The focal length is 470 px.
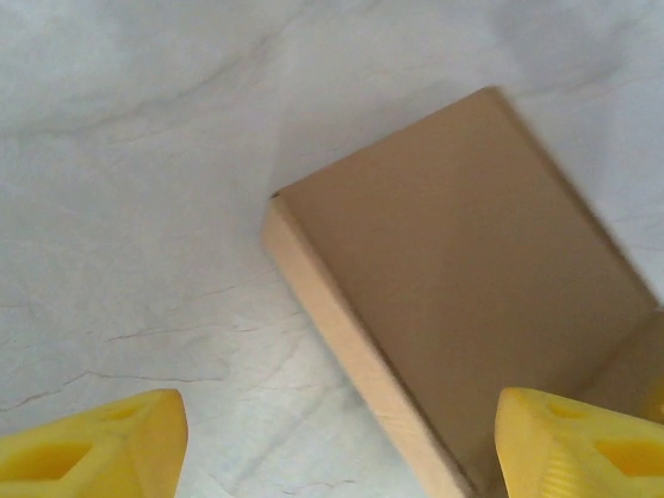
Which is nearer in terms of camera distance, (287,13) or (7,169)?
(7,169)

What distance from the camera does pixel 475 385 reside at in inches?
7.82

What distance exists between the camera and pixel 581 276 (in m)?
0.228

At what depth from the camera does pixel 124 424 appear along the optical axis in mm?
76

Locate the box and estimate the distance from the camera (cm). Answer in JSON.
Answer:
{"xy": [463, 296], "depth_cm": 20.9}

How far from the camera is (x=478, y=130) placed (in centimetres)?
24.4

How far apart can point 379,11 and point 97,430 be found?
31.1 centimetres

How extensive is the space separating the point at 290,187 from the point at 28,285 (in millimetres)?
126

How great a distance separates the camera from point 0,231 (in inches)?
8.34

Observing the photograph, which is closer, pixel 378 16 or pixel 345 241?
pixel 345 241

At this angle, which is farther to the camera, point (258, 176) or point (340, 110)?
point (340, 110)

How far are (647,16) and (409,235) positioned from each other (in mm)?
377

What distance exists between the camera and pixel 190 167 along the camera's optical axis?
24.6cm

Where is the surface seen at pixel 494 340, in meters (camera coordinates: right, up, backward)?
(0.072, -0.040, -0.207)

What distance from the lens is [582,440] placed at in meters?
0.069

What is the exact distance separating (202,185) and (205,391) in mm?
104

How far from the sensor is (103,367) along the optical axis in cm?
21.3

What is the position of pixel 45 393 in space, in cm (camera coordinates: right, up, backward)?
(-12.4, -6.3, -20.4)
